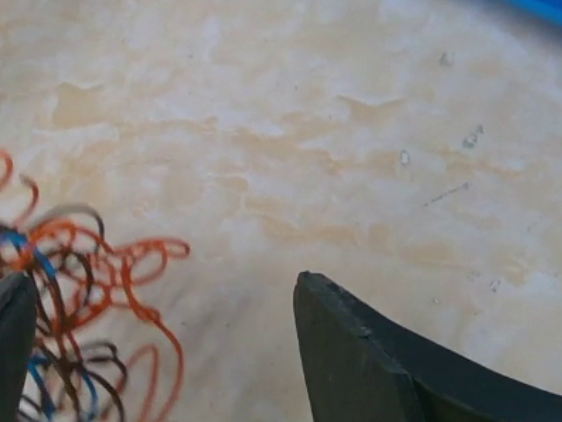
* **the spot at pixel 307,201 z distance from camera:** 249 mm
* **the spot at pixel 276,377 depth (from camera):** 223 mm
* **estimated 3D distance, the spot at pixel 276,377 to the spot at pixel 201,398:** 29 mm
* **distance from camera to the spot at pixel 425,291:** 223 mm
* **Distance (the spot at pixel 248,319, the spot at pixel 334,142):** 80 mm
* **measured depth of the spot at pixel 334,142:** 257 mm
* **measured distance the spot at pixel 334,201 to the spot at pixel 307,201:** 11 mm
